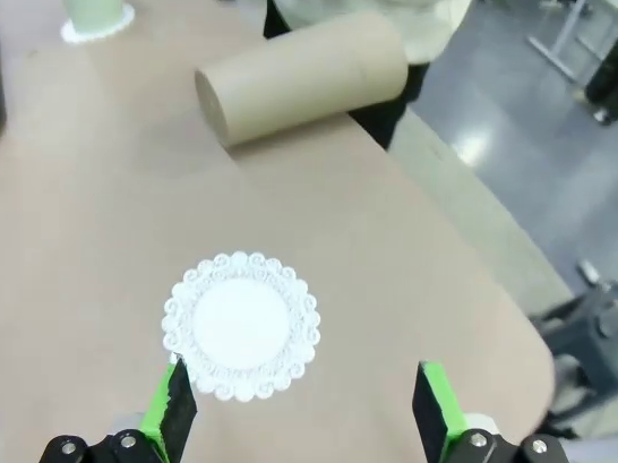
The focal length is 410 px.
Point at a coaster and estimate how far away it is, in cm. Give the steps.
Location: (240, 326)
Edge pixels: (162, 327), (316, 327)
Span in pixels = 316 − 162 = 154 px
Actual span ≈ 9.7 cm
Depth = focal length × actual span / span in pixels = 410 × 9.7 / 154 = 25.8 cm
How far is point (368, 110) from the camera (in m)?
0.669
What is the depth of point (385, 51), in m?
0.286
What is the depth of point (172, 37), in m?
0.394
